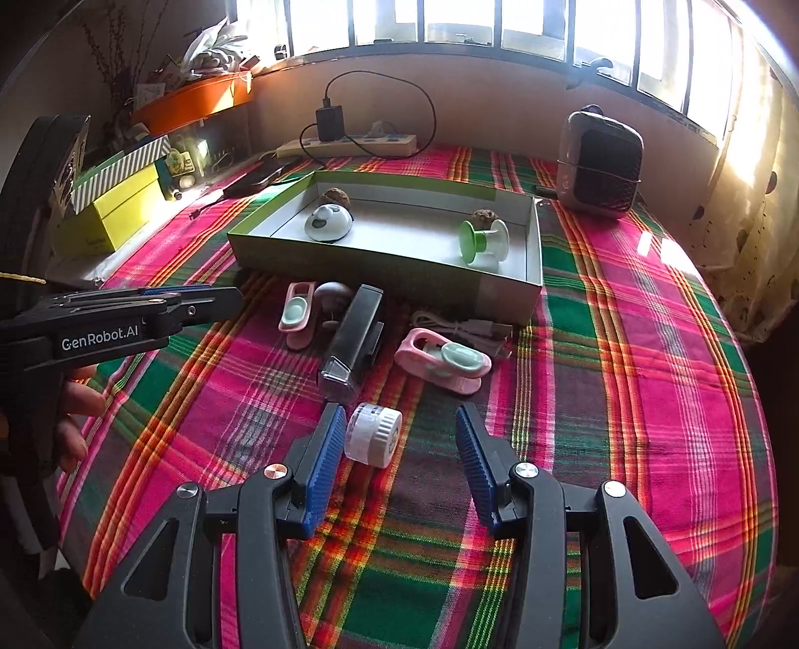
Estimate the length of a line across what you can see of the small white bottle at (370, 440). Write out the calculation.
Real span ≈ 2.6 cm
Opposite edges: (364, 464), (380, 405)
Span in pixels = √((380 − 364)² + (464 − 405)²) = 61 px
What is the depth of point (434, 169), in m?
0.40
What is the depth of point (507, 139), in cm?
47.4
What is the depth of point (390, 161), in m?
0.43
